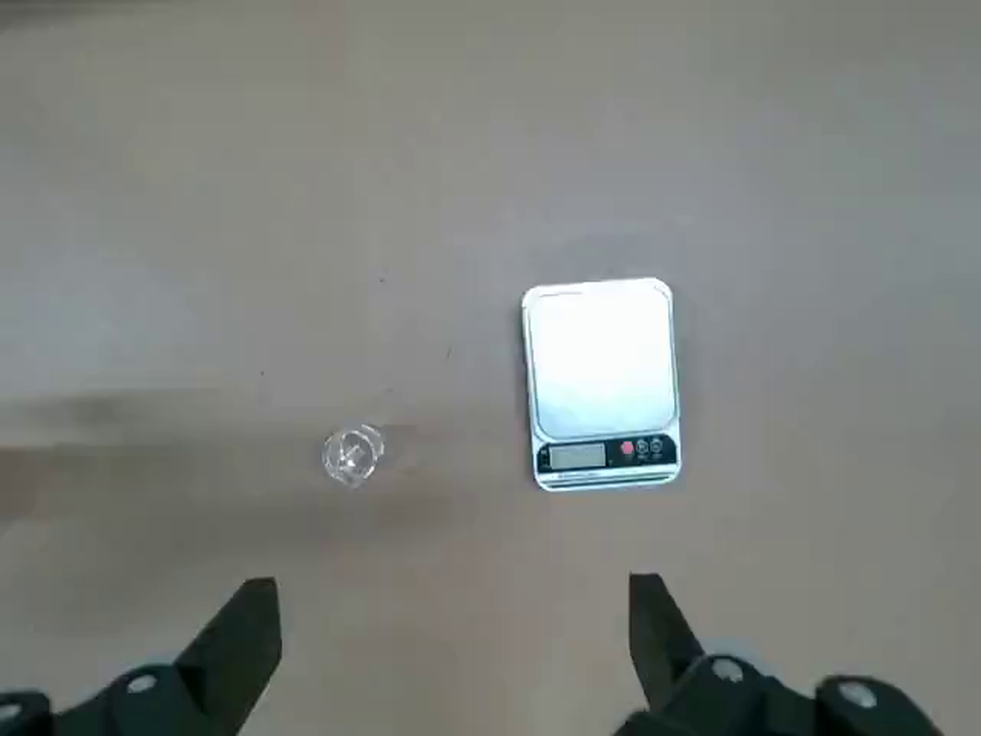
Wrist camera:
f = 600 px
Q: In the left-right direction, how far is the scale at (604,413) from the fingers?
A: 0.116 m to the right.
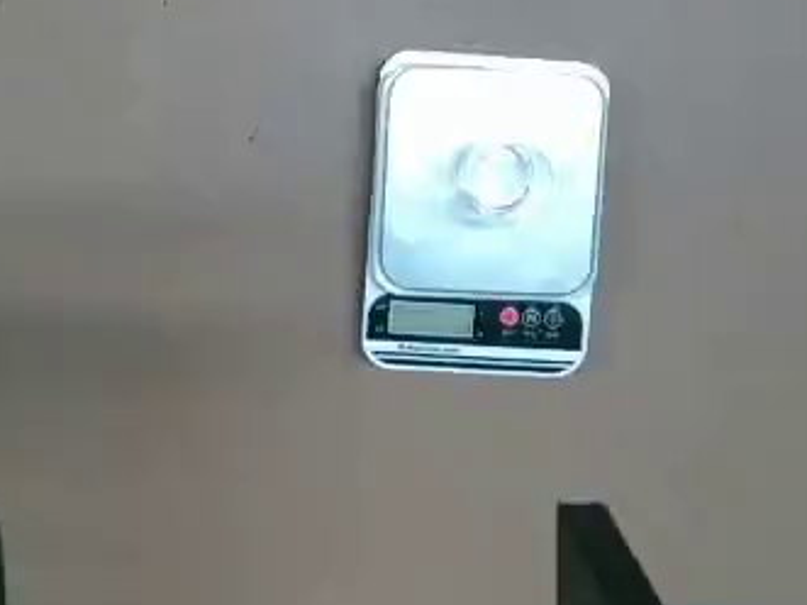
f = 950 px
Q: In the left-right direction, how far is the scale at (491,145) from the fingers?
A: 0.100 m to the right.
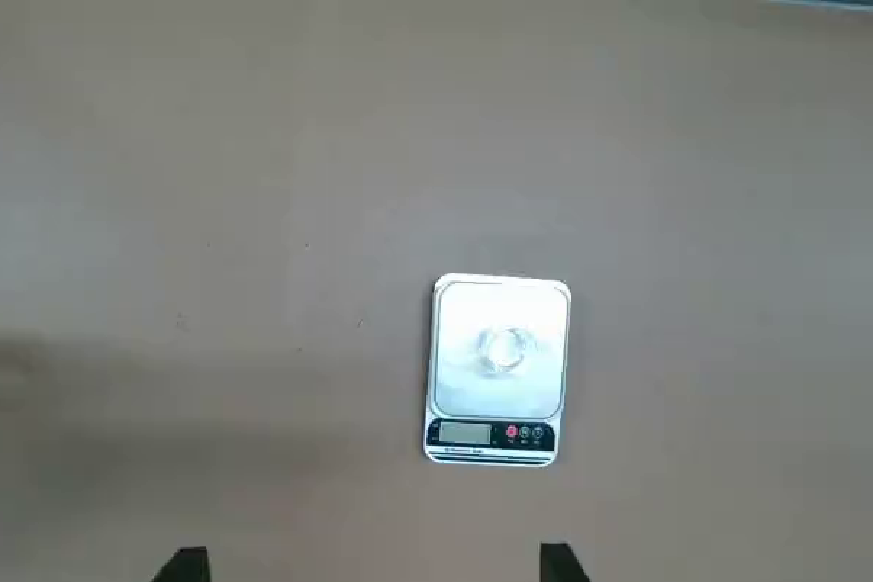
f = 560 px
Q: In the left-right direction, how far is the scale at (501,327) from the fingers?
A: 0.100 m to the right.
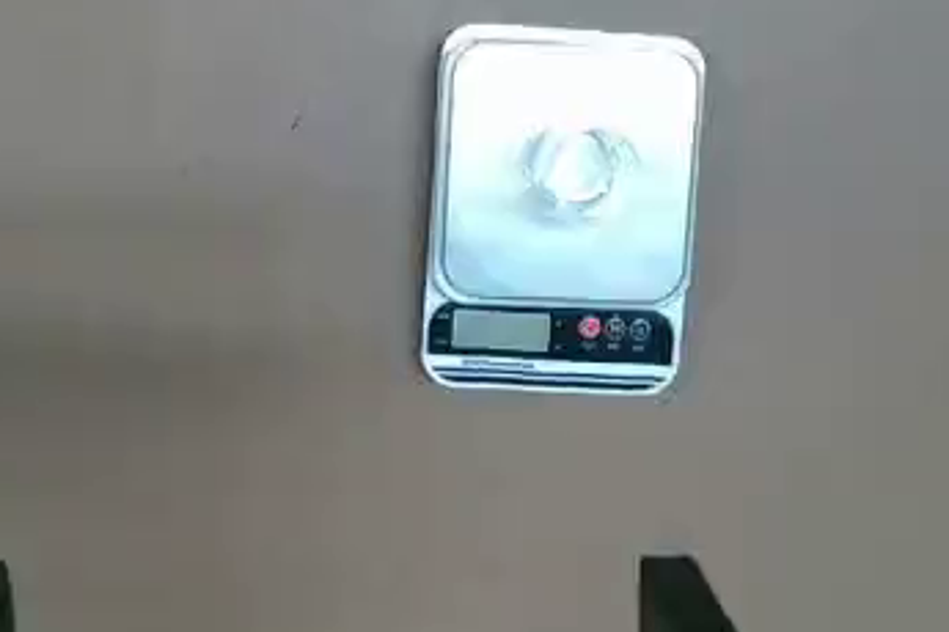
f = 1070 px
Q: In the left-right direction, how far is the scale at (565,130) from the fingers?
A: 0.099 m to the right.
